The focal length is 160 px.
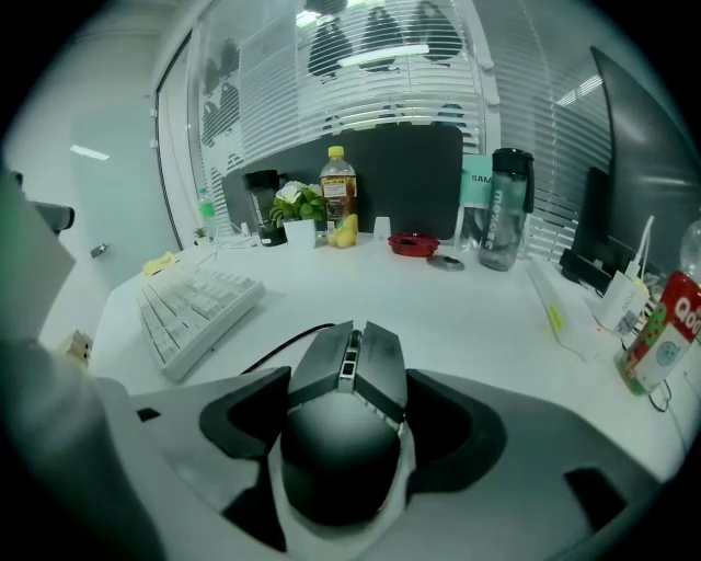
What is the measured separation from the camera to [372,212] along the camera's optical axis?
0.36m

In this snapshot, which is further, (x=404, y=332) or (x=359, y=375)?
(x=404, y=332)

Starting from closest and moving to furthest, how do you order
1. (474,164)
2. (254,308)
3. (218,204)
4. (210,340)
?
(210,340) → (254,308) → (474,164) → (218,204)

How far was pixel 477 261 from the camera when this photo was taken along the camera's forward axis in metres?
0.26

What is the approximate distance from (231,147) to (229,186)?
0.675 feet

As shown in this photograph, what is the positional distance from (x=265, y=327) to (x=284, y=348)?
45 millimetres

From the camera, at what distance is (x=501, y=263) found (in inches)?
8.83

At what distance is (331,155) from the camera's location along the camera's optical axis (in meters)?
0.27

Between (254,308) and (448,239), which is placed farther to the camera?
(448,239)

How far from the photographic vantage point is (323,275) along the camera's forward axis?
25.8cm

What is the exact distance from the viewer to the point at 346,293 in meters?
0.21

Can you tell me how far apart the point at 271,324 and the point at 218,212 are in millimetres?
827

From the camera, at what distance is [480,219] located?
266mm

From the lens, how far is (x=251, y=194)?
0.34m

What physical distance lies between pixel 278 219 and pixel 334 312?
10.51 inches

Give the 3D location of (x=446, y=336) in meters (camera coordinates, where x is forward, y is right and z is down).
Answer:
(0.143, 0.092, 0.052)

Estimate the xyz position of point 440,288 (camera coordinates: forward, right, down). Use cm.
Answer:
(20.8, 12.1, 0.7)

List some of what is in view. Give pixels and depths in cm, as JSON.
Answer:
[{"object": "grey angular plastic mouse", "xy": [345, 416], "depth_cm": 6.8}]
